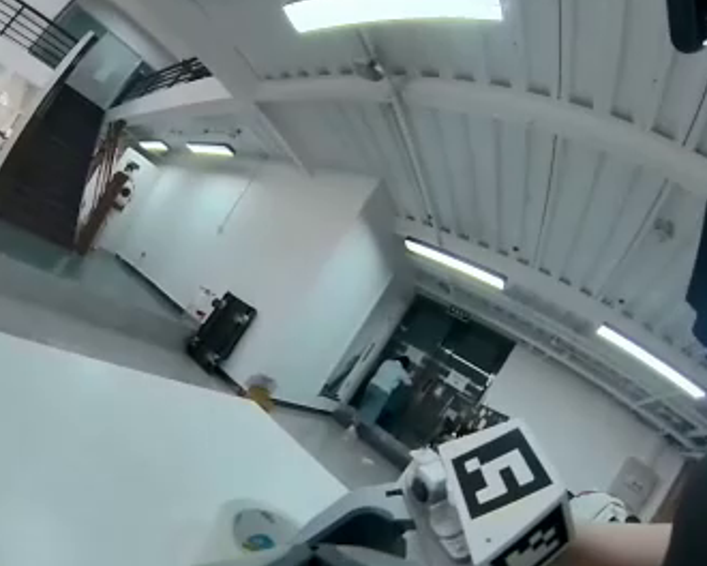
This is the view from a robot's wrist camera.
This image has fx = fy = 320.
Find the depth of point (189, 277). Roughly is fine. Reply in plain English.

Maybe 4.0 m.

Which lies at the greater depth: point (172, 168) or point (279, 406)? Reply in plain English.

Point (172, 168) is more distant.

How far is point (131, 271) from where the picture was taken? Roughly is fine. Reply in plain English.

4.4 m, roughly.

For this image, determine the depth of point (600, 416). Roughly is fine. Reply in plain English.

About 3.3 m.

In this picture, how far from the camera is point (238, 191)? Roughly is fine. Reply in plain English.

Point (238, 191) sits about 4.3 m away.

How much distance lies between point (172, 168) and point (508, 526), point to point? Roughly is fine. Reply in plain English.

Roughly 6.2 m in a straight line.

